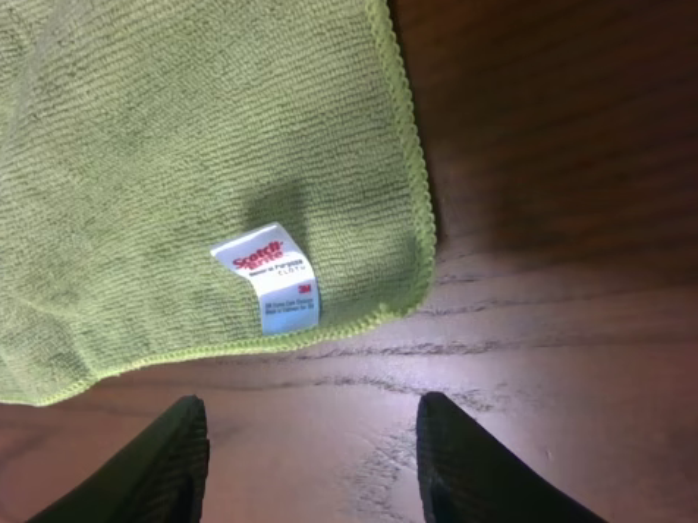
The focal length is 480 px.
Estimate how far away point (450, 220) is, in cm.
11.8
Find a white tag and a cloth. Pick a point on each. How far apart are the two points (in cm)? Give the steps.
White tag: at (261, 254), depth ≈ 14.2 cm
Cloth: at (82, 132), depth ≈ 15.5 cm
Difference in the image plane ≈ 7.2 cm
Depth difference = 15.5 - 14.2 = 1.3 cm
Total distance = √(difference in the image plane² + depth difference²) = √(7.2² + 1.3²) = 7.3 cm
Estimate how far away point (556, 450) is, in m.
0.124
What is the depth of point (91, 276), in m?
0.175
